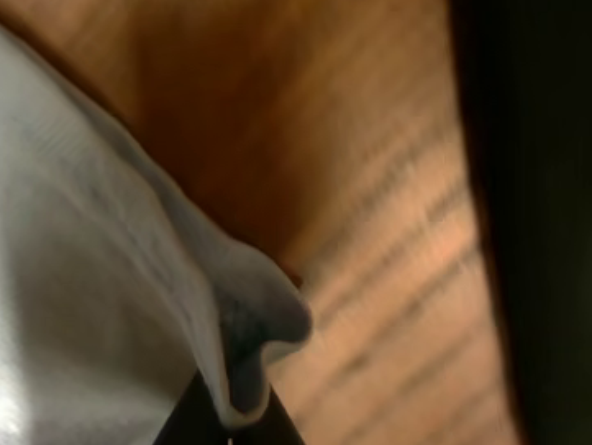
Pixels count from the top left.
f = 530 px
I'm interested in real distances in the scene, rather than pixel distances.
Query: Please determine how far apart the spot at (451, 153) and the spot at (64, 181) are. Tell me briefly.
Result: Around 5.9 centimetres.
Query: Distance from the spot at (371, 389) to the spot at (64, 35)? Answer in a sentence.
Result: I'd say 8.0 centimetres.
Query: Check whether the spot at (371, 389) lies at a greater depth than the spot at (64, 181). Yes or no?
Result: yes
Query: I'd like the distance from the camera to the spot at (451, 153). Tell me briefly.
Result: Estimated at 8.4 centimetres.
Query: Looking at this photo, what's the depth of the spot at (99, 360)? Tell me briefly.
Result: Somewhere near 9.0 centimetres.
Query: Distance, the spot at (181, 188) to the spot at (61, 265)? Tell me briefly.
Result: Estimated: 2.4 centimetres.
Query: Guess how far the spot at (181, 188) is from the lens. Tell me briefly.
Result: Roughly 8.1 centimetres from the viewpoint.
